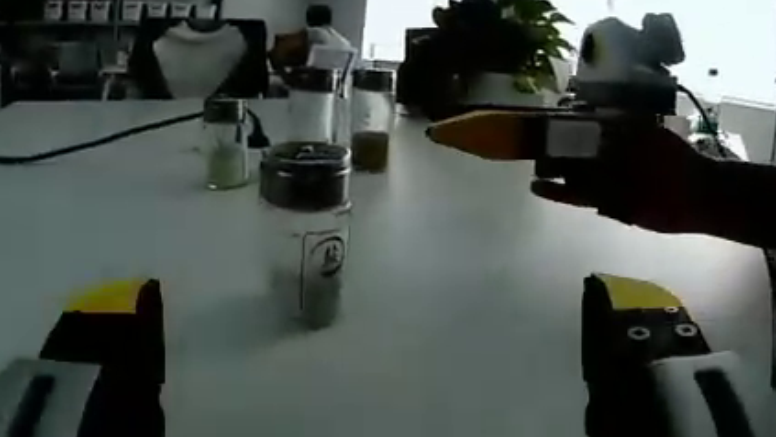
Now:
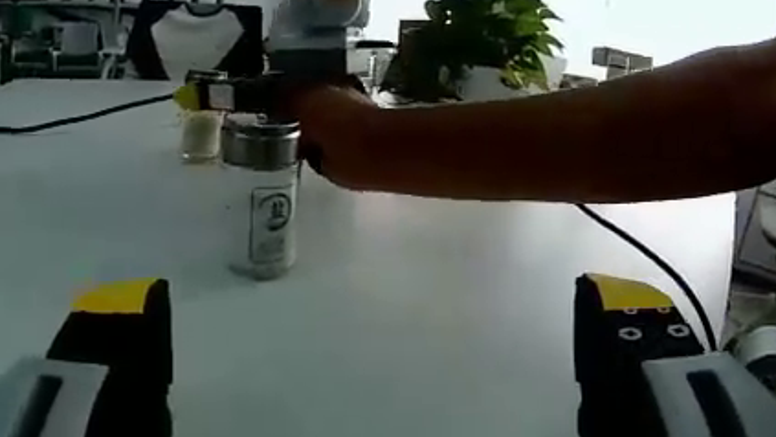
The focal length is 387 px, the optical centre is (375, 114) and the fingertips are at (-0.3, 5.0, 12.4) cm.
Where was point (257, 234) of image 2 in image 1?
[309, 280]
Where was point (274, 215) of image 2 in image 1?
[327, 260]
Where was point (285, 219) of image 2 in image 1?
[338, 263]
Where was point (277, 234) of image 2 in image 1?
[331, 279]
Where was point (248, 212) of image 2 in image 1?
[298, 257]
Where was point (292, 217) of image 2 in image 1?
[345, 260]
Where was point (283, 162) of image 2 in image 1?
[335, 202]
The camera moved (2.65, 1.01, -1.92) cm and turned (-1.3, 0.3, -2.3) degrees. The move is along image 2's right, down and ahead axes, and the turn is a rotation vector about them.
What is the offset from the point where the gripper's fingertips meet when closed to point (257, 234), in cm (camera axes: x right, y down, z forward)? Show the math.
Same point in image 1: (309, 280)
Lens distortion: too large to triangulate
Estimated depth ~ 18.8 cm
Right of the camera ~ -6.2 cm
Down from the camera ~ 6.2 cm
From the fingertips = (right, down, depth) - fingertips = (-6.2, 6.2, 18.8) - (-0.3, 5.0, 12.4) = (-5.9, 1.2, 6.4) cm
Would the fingertips close on that exact spot? no
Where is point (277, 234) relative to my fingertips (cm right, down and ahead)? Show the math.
Same point in image 1: (331, 279)
Lens distortion: small
Without the rotation = (331, 279) rotated by (1.3, -0.3, 2.3) degrees = (323, 267)
Parallax in x = 323 - 277 = 46 px
Pixels from centre = 323 - 375 = -52 px
Depth = (focal length * move right - pixels from centre * move ahead) / parallax = (387 * 2.65 - (-52) * (-1.92)) / 46 = (1025.55 - 99.84) / 46 = 925.71 / 46 = 20.1 cm
Right of the camera ~ -5.4 cm
Down from the camera ~ 6.6 cm
From the fingertips = (right, down, depth) - fingertips = (-5.4, 6.6, 20.1) - (-0.3, 5.0, 12.4) = (-5.1, 1.6, 7.7) cm
Would the fingertips close on that exact spot? no
